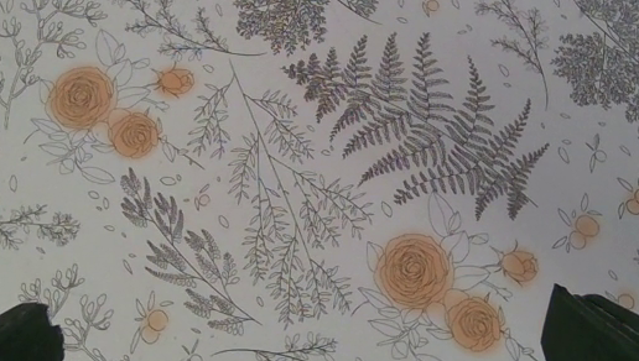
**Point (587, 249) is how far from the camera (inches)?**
11.6 in from the camera.

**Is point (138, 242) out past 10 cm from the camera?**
yes

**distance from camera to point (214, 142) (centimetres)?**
Somewhere near 30.3 cm.

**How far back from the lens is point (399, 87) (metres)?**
About 0.311 m from the camera.

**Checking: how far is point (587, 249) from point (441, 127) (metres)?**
About 0.102 m.

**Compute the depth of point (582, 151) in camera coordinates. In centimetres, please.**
Roughly 30.6 cm from the viewpoint.

